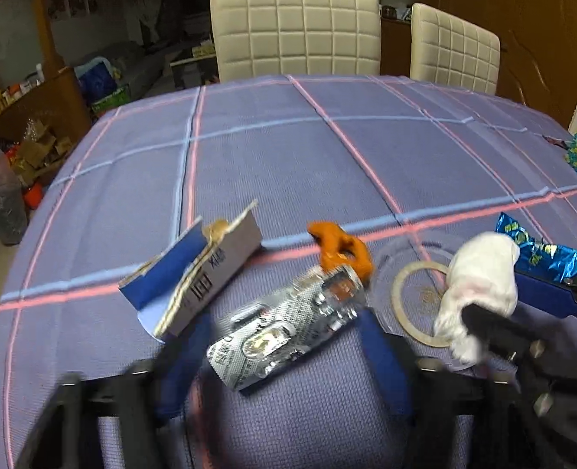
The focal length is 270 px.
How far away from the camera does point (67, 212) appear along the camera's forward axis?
0.193 metres

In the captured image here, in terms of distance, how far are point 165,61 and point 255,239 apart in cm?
471.9

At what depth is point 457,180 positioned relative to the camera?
0.212m

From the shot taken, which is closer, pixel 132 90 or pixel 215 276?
pixel 215 276

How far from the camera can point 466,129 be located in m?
0.297

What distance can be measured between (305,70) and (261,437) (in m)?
0.647

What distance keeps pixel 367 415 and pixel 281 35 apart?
0.638 metres

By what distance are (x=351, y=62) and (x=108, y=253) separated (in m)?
0.635

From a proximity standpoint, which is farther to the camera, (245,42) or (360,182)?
(245,42)

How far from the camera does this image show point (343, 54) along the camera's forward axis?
1.705ft

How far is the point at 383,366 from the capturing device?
85 mm

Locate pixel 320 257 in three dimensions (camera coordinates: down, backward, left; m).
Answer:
(0.014, -0.157, -0.019)

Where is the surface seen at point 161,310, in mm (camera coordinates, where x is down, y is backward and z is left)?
(42, -132, 70)

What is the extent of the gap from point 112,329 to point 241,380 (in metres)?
0.088

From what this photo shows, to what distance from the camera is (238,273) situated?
150 mm

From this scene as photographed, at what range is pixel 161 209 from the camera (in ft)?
0.617

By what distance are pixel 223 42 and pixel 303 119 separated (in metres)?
0.354

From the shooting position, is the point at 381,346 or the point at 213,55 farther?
the point at 213,55

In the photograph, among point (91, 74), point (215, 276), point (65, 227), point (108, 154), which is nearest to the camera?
point (215, 276)

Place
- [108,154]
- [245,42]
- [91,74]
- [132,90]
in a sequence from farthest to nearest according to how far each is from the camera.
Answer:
1. [132,90]
2. [91,74]
3. [245,42]
4. [108,154]

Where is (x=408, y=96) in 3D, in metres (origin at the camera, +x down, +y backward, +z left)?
(-0.228, -0.363, -0.195)

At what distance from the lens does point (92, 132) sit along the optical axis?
319 millimetres

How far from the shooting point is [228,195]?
7.68 inches
